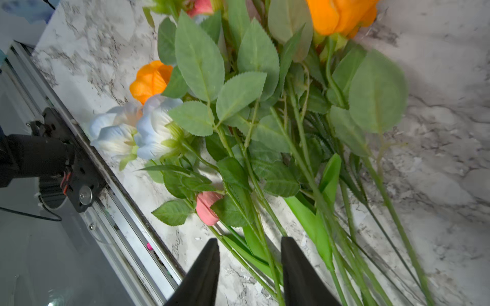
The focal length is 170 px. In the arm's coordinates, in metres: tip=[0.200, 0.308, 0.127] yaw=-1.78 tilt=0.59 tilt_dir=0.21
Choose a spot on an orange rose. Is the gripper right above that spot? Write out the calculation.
Orange rose: pixel (150, 83)
Going straight down, the gripper lands at: (273, 202)
Offset right in the picture ≈ -0.144 m
Offset up in the picture ≈ 0.137 m
Picture right, in the arm's axes = (cos(yaw), sin(yaw)) = (cos(-1.78), sin(-1.78)) = (-0.208, -0.978)
Picture up, in the arm's axes = (-sin(yaw), cos(yaw)) = (0.978, -0.208)
Move = offset right · picture right + offset up · picture up = -0.144 · (-0.208, -0.978) + 0.137 · (0.978, -0.208) = (0.164, 0.112) m
Target = tip + move = (0.200, 0.308) + (0.164, 0.112) = (0.364, 0.420) m
Distance to move = √(0.164² + 0.112²) = 0.199 m
Lined up (within 0.02 m)? 0.199 ≥ 0.02, so no
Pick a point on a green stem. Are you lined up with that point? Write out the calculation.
Green stem: pixel (378, 182)
Going straight down, the gripper lands at: (273, 202)
Offset right in the picture ≈ 0.112 m
Offset up in the picture ≈ 0.028 m
Picture right, in the arm's axes = (cos(yaw), sin(yaw)) = (cos(-1.78), sin(-1.78)) = (-0.208, -0.978)
Picture up, in the arm's axes = (-sin(yaw), cos(yaw)) = (0.978, -0.208)
Move = offset right · picture right + offset up · picture up = 0.112 · (-0.208, -0.978) + 0.028 · (0.978, -0.208) = (0.004, -0.115) m
Target = tip + move = (0.200, 0.308) + (0.004, -0.115) = (0.204, 0.193) m
Distance to move = √(0.004² + (-0.115)²) = 0.115 m
Lined up (within 0.02 m)? 0.115 ≥ 0.02, so no
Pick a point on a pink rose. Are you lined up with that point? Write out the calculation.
Pink rose: pixel (208, 196)
Going straight down, the gripper lands at: (273, 202)
Offset right in the picture ≈ -0.074 m
Offset up in the picture ≈ 0.008 m
Picture right, in the arm's axes = (cos(yaw), sin(yaw)) = (cos(-1.78), sin(-1.78)) = (-0.208, -0.978)
Picture up, in the arm's axes = (-sin(yaw), cos(yaw)) = (0.978, -0.208)
Move = offset right · picture right + offset up · picture up = -0.074 · (-0.208, -0.978) + 0.008 · (0.978, -0.208) = (0.023, 0.071) m
Target = tip + move = (0.200, 0.308) + (0.023, 0.071) = (0.223, 0.379) m
Distance to move = √(0.023² + 0.071²) = 0.075 m
Lined up (within 0.02 m)? 0.075 ≥ 0.02, so no
